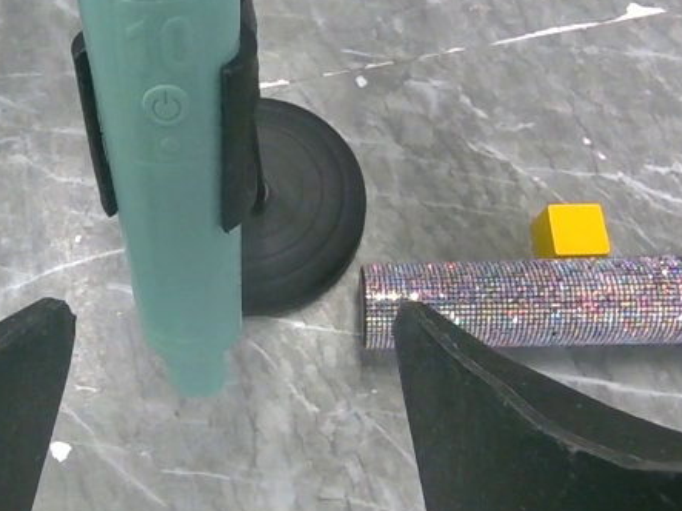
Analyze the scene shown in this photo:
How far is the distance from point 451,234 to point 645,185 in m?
0.103

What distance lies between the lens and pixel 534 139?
0.365m

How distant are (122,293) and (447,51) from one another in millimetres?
221

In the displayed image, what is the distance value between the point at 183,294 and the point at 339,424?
0.156 metres

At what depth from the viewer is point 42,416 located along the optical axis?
128mm

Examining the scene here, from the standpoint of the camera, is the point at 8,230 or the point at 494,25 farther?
the point at 494,25

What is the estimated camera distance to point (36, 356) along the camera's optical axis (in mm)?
124

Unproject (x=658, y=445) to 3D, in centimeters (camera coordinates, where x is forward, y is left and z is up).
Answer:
(7.6, -3.3, -2.0)

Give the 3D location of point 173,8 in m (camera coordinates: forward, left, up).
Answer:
(0.120, 0.031, 0.046)

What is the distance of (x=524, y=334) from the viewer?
304 millimetres

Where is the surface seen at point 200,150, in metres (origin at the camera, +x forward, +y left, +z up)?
(0.145, 0.031, 0.023)

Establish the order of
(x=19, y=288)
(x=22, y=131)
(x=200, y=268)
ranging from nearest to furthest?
(x=200, y=268) → (x=19, y=288) → (x=22, y=131)

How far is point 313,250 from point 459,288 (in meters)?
0.073

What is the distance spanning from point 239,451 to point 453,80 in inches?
8.87

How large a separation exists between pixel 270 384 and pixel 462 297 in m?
0.097

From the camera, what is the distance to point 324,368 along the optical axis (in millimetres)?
320

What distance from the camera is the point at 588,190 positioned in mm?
358

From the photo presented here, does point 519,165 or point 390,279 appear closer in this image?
point 390,279

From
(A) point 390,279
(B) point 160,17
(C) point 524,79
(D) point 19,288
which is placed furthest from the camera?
(C) point 524,79

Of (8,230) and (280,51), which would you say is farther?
(280,51)

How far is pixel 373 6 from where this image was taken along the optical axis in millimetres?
387

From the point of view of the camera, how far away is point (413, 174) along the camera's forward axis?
1.163 ft

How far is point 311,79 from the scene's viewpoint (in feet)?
1.212
